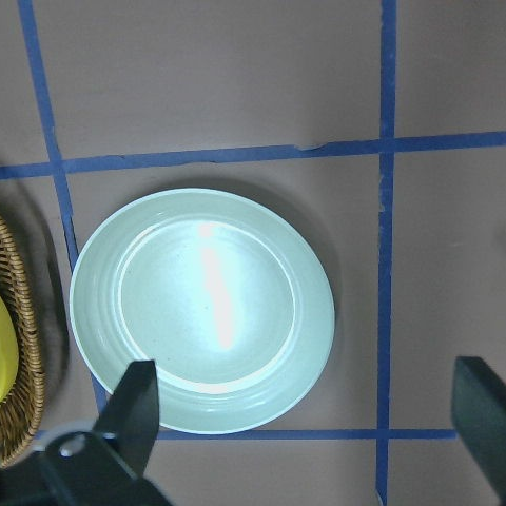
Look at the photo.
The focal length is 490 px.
Can you confirm the plate at [195, 281] lies to the right of the end effector? Return a boolean.
false
Distance from the jaw tips to the plate at [195, 281] along the approach axis, in cm? Tell me briefly.
About 21.3 cm along the axis.
